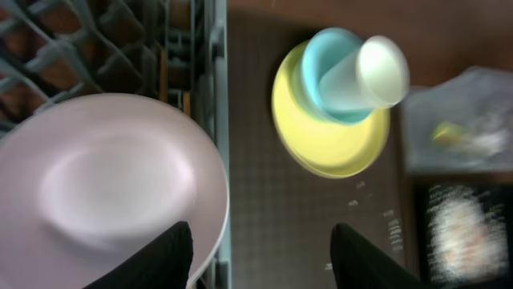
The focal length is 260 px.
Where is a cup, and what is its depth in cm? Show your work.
Location: (364, 84)
Endpoints: (360, 47), (367, 109)
Span in the image = √((367 − 360)² + (109 − 47)²) = 62 px
Real span ≈ 6.7 cm
Distance from the camera = focal length × real span ÷ span in the image = 260 × 6.7 ÷ 62 = 28.1 cm
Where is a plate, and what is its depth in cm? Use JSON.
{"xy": [333, 148], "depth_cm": 36.1}
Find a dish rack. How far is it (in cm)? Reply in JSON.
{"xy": [159, 37], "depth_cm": 28.1}
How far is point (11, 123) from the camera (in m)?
0.23
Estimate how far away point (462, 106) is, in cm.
48.8
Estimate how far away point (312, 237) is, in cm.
33.6
